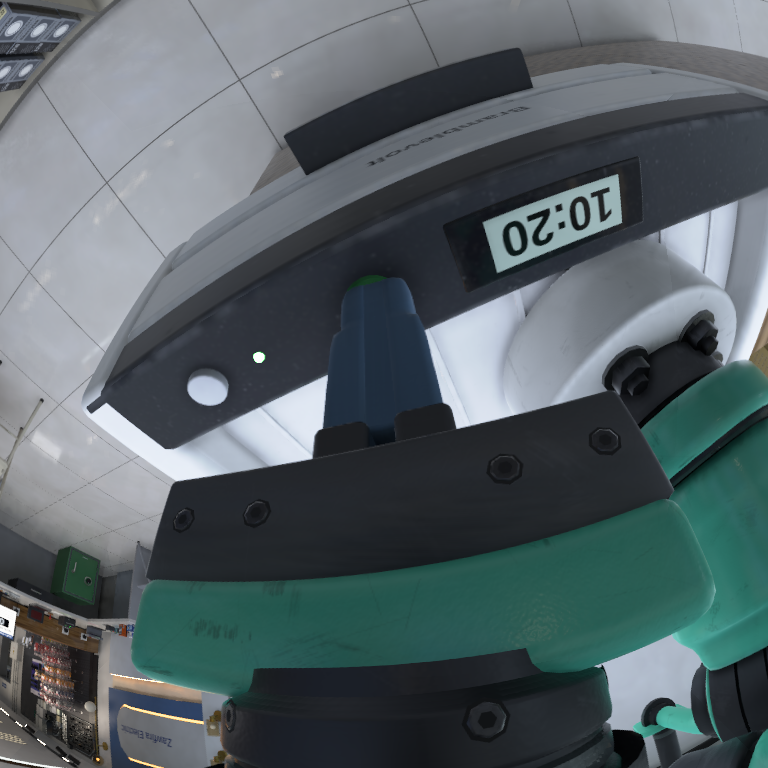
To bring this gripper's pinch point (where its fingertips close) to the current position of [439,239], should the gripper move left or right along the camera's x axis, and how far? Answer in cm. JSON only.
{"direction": "right", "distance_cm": 1.8}

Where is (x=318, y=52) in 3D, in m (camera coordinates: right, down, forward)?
(-0.206, -1.044, 0.839)

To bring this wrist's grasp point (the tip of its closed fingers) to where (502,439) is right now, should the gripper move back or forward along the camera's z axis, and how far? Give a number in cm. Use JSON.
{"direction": "back", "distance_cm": 7.0}

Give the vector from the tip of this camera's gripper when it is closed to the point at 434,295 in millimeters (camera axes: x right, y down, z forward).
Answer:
(18, -5, 5)

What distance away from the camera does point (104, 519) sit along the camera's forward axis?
8.016 ft

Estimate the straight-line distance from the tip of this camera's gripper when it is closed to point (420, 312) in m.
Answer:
0.017

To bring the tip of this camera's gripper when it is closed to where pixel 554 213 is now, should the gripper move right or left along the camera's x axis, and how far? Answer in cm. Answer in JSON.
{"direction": "right", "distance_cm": 5.8}

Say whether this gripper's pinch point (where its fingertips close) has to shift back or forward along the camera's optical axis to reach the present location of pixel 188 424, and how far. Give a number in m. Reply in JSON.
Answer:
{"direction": "forward", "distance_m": 0.027}

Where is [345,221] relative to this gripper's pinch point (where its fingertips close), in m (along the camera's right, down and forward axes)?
(-0.011, -0.027, -0.006)

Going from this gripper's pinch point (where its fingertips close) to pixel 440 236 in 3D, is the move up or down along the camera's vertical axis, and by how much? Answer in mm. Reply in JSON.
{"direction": "up", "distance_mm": 20}

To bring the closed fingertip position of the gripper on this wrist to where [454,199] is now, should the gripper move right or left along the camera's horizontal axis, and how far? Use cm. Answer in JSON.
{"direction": "right", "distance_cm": 2.2}

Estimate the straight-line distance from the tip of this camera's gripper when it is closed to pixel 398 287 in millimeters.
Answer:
15

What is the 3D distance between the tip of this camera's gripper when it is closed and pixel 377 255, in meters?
0.017

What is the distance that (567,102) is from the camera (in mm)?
121

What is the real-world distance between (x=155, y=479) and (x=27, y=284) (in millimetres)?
1522

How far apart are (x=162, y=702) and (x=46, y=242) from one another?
3678 millimetres

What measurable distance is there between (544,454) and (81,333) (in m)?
1.937

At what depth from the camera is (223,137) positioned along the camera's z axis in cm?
97.7

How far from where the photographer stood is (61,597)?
2.536 metres

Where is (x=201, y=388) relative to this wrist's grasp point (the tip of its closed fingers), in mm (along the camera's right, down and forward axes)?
(-66, 27, 9)
